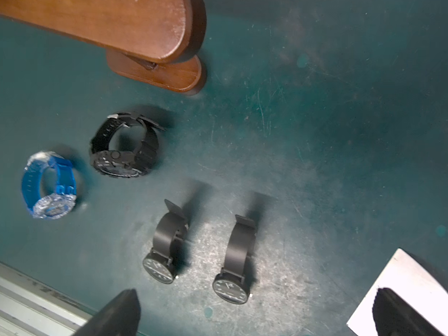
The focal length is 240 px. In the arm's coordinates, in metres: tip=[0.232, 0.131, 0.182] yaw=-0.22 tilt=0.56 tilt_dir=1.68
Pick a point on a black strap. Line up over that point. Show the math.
Black strap: at (241, 241)
Spot straight below the gripper: (285, 226)
Offset right in the image ~ -0.042 m
Offset up in the image ~ -0.011 m
Image right, in the arm's axes = (cos(yaw), sin(yaw)) = (cos(-0.22), sin(-0.22)) = (0.976, -0.218)
Image up, in the arm's axes = (-sin(yaw), cos(yaw)) = (0.218, 0.976)
Move = offset right * image right + offset up * image up = -0.042 * (0.976, -0.218) + (-0.011) * (0.218, 0.976) = (-0.043, -0.002) m
Goal = tip + move = (0.232, 0.131) + (-0.043, -0.002) = (0.189, 0.129) m
Length of the move = sqrt((-0.043)**2 + (-0.002)**2) = 0.043 m
Lined up to begin with (within 0.02 m)? 0.043 >= 0.02, so no
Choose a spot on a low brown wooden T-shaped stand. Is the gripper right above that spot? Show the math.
Low brown wooden T-shaped stand: at (126, 5)
Spot straight below the gripper: (285, 226)
Offset right in the image ~ -0.082 m
Offset up in the image ~ 0.139 m
Image right, in the arm's axes = (cos(yaw), sin(yaw)) = (cos(-0.22), sin(-0.22)) = (0.976, -0.218)
Image up, in the arm's axes = (-sin(yaw), cos(yaw)) = (0.218, 0.976)
Move = offset right * image right + offset up * image up = -0.082 * (0.976, -0.218) + 0.139 * (0.218, 0.976) = (-0.050, 0.154) m
Goal = tip + move = (0.232, 0.131) + (-0.050, 0.154) = (0.182, 0.285) m
Length of the move = sqrt((-0.050)**2 + 0.154**2) = 0.162 m
Lined up (within 0.02 m)? 0.162 >= 0.02, so no
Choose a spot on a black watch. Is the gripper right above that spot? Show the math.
Black watch: at (171, 229)
Spot straight below the gripper: (285, 226)
Offset right in the image ~ -0.117 m
Offset up in the image ~ -0.004 m
Image right, in the arm's axes = (cos(yaw), sin(yaw)) = (cos(-0.22), sin(-0.22)) = (0.976, -0.218)
Image up, in the arm's axes = (-sin(yaw), cos(yaw)) = (0.218, 0.976)
Move = offset right * image right + offset up * image up = -0.117 * (0.976, -0.218) + (-0.004) * (0.218, 0.976) = (-0.115, 0.022) m
Goal = tip + move = (0.232, 0.131) + (-0.115, 0.022) = (0.117, 0.153) m
Length of the move = sqrt((-0.115)**2 + 0.022**2) = 0.117 m
Lined up (within 0.02 m)? 0.117 >= 0.02, so no
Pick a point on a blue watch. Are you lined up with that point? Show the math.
Blue watch: at (49, 206)
Spot straight below the gripper: (285, 226)
Offset right in the image ~ -0.274 m
Offset up in the image ~ 0.015 m
Image right, in the arm's axes = (cos(yaw), sin(yaw)) = (cos(-0.22), sin(-0.22)) = (0.976, -0.218)
Image up, in the arm's axes = (-sin(yaw), cos(yaw)) = (0.218, 0.976)
Move = offset right * image right + offset up * image up = -0.274 * (0.976, -0.218) + 0.015 * (0.218, 0.976) = (-0.264, 0.074) m
Goal = tip + move = (0.232, 0.131) + (-0.264, 0.074) = (-0.032, 0.205) m
Length of the move = sqrt((-0.264)**2 + 0.074**2) = 0.274 m
Lined up (within 0.02 m)? 0.274 >= 0.02, so no
